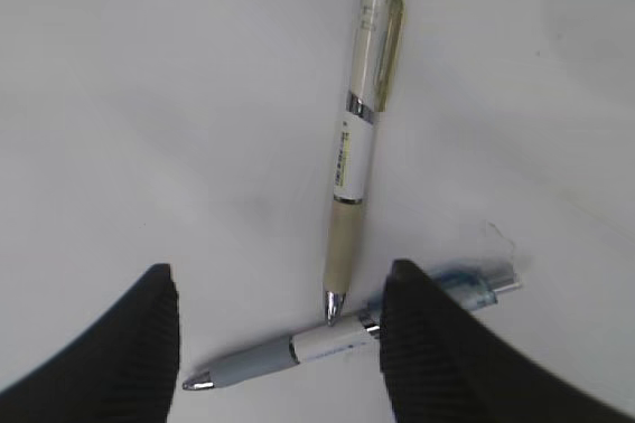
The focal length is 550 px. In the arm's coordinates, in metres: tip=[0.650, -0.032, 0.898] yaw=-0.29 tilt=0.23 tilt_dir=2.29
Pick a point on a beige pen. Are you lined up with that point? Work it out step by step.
Beige pen: at (353, 154)
Spot straight below the gripper: (322, 145)
Error right in the picture ≈ 0.013 m
Error up in the picture ≈ 0.000 m
Picture right, in the arm's axes = (cos(yaw), sin(yaw)) = (cos(-0.29), sin(-0.29)) = (0.958, -0.286)
Picture up, in the arm's axes = (-sin(yaw), cos(yaw)) = (0.286, 0.958)
Move = error right × picture right + error up × picture up = 0.013 × (0.958, -0.286) + 0.000 × (0.286, 0.958) = (0.012, -0.004) m
Goal = tip + move = (0.650, -0.032) + (0.012, -0.004) = (0.662, -0.036) m
Distance to move = √(0.012² + (-0.004)²) = 0.013 m
Lined up (within 0.02 m)? 0.013 < 0.02, so yes
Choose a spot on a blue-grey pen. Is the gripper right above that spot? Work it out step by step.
Blue-grey pen: at (291, 345)
Spot straight below the gripper: (322, 145)
Error right in the picture ≈ -0.010 m
Error up in the picture ≈ -0.085 m
Picture right, in the arm's axes = (cos(yaw), sin(yaw)) = (cos(-0.29), sin(-0.29)) = (0.958, -0.286)
Picture up, in the arm's axes = (-sin(yaw), cos(yaw)) = (0.286, 0.958)
Move = error right × picture right + error up × picture up = -0.010 × (0.958, -0.286) + (-0.085) × (0.286, 0.958) = (-0.034, -0.079) m
Goal = tip + move = (0.650, -0.032) + (-0.034, -0.079) = (0.616, -0.111) m
Distance to move = √((-0.034)² + (-0.079)²) = 0.086 m
Lined up (within 0.02 m)? 0.086 ≥ 0.02, so no
